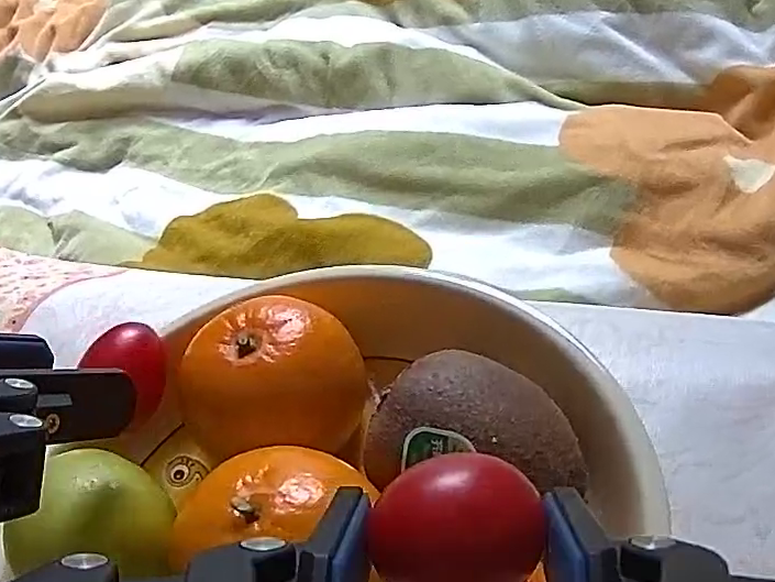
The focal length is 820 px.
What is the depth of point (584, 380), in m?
0.22
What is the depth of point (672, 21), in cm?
64.6
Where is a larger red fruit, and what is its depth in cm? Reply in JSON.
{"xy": [456, 535], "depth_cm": 12.6}
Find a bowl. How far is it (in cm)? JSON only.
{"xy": [643, 446], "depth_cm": 20.6}
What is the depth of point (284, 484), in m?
0.20
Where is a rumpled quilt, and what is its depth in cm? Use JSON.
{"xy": [549, 76], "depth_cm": 67.7}
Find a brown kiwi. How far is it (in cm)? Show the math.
Pixel: (471, 413)
Opposite edges: (370, 419), (570, 421)
Apparent span = √((570 - 370)² + (421 - 419)²) = 200 px
Actual span ≈ 5.3 cm
Distance = focal length · actual span / apparent span = 820 · 5.3 / 200 = 21.7 cm
